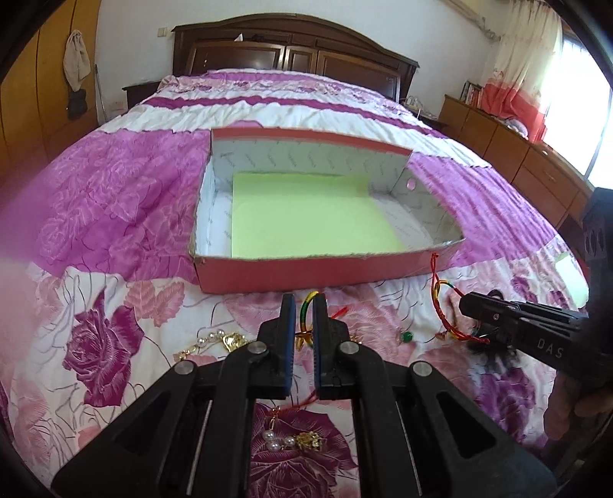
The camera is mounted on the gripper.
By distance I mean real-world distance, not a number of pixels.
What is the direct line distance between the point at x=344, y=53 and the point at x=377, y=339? 2035 mm
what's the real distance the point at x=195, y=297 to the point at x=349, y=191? 246 mm
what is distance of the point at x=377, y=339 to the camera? 178 mm
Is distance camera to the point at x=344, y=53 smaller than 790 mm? nope
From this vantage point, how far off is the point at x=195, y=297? 175 mm
